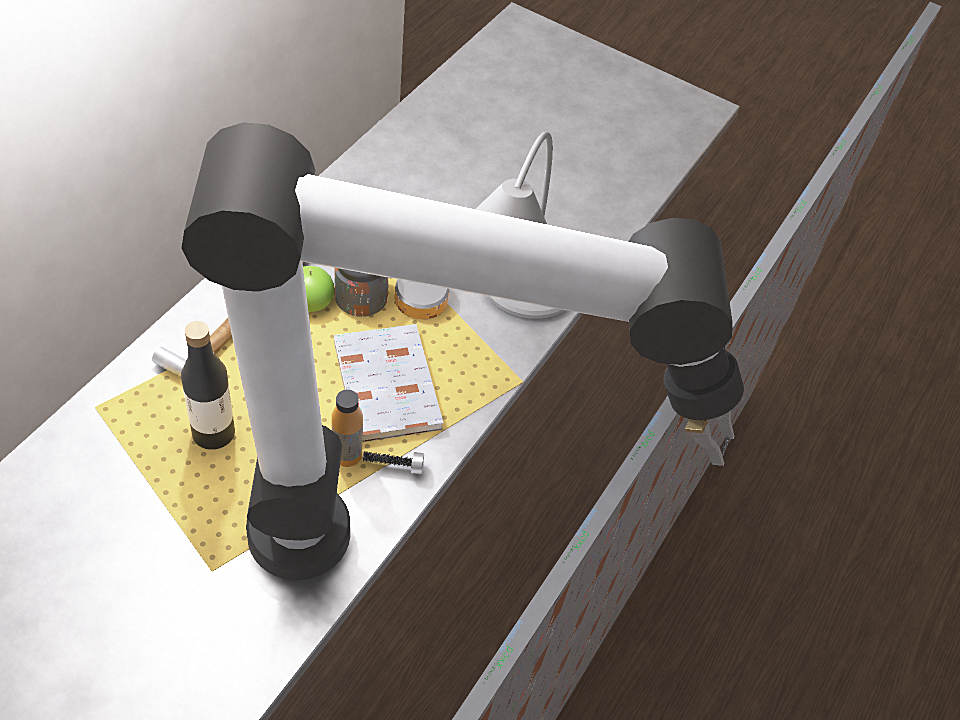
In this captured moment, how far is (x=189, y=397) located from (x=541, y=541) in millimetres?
1116

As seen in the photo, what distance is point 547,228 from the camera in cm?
110.2

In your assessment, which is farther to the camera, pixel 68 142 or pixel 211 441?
pixel 68 142

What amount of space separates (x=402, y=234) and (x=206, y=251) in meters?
0.176

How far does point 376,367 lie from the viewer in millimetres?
1674

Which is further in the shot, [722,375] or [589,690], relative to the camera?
[589,690]

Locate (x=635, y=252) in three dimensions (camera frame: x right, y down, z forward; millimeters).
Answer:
(156, -108, 1125)

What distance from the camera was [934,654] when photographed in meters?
2.344

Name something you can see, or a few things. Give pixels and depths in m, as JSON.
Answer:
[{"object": "book", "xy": [389, 381], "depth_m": 1.660}, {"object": "bolt", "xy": [398, 460], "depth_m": 1.576}]

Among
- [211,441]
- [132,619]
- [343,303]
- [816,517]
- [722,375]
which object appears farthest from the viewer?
[816,517]

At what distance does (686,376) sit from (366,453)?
1.782ft

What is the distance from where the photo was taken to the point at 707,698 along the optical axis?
2.239 m

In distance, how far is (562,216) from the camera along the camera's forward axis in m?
1.933

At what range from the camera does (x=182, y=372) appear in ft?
4.847

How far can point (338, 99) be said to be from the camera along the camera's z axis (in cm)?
242.8

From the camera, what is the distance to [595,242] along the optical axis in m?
1.112

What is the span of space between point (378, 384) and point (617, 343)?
4.018 feet

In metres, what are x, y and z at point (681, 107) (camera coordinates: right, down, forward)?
(0.384, -0.482, 2.143)
